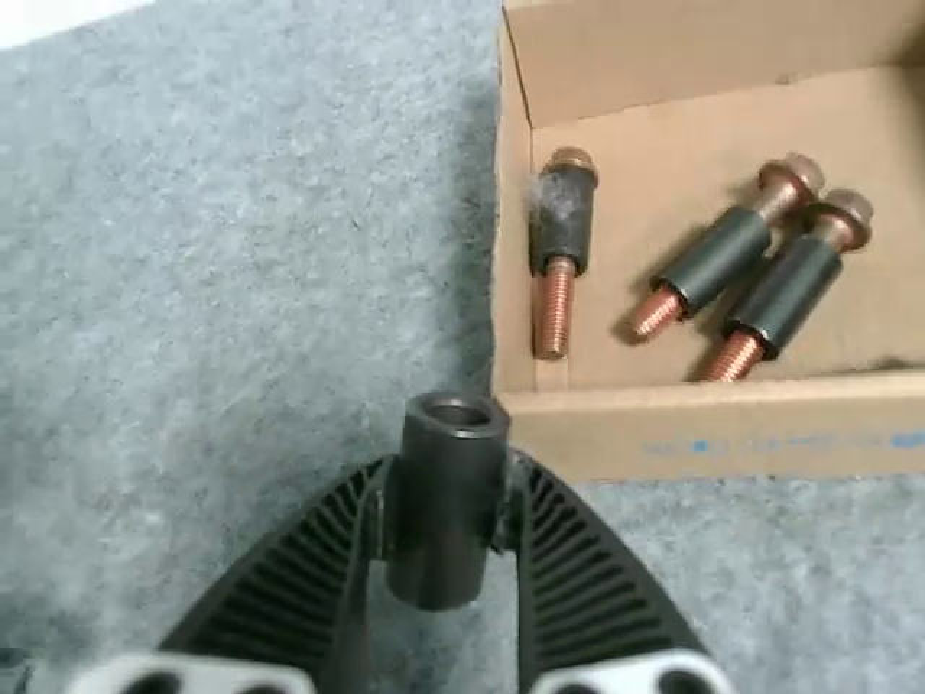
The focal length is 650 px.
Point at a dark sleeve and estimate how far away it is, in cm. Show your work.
Position in the image: (441, 506)
Opposite edges: (426, 609), (462, 394)
Apparent size = √((462 - 426)² + (609 - 394)²) = 218 px
Actual size ≈ 4.0 cm
Depth = focal length × actual size / apparent size = 650 × 4.0 / 218 = 11.9 cm
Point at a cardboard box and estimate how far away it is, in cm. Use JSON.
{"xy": [694, 434], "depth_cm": 14.5}
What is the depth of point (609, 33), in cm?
21.5
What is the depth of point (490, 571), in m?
0.17
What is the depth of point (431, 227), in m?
0.24
